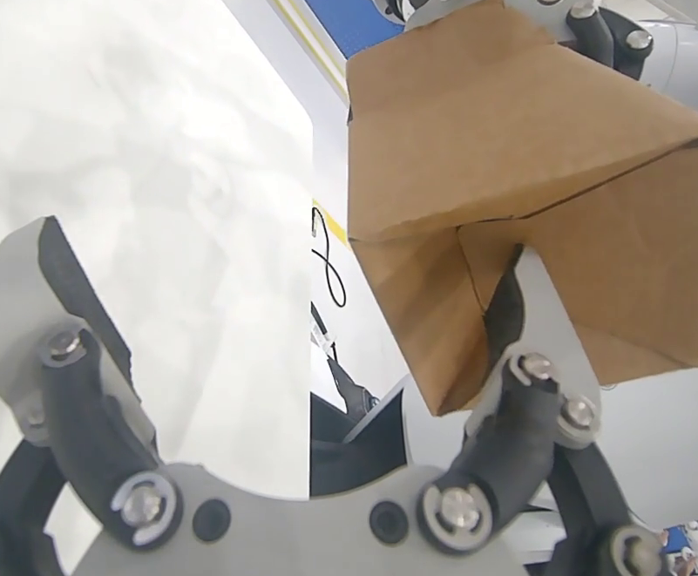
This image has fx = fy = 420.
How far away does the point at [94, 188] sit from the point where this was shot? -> 0.258 meters
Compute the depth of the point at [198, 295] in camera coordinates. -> 0.318 meters
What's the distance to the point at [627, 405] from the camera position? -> 0.380 meters
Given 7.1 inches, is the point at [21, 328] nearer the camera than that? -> yes
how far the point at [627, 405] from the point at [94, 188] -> 0.453 meters
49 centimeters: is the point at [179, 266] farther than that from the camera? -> no
